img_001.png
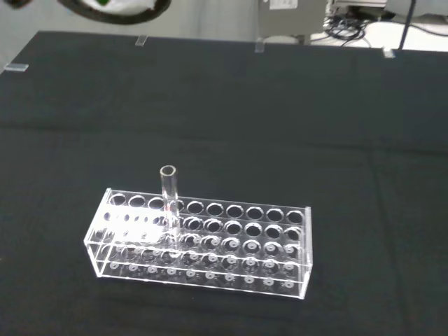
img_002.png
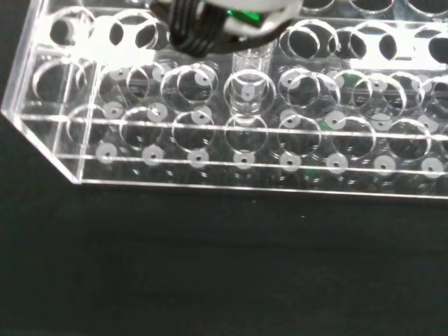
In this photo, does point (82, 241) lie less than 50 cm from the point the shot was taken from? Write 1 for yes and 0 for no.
1
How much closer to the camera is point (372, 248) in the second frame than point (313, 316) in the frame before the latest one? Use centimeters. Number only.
28
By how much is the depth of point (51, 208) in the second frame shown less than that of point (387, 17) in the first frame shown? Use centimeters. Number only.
218
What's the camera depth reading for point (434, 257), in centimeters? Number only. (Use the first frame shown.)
55
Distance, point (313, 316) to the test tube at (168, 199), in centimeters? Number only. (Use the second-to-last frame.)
21
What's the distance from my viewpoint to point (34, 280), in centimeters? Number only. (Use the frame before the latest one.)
52
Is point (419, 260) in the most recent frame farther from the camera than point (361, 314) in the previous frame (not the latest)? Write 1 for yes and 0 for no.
0
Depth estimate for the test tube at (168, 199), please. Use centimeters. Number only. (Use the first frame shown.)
47
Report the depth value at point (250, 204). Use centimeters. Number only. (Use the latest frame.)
22
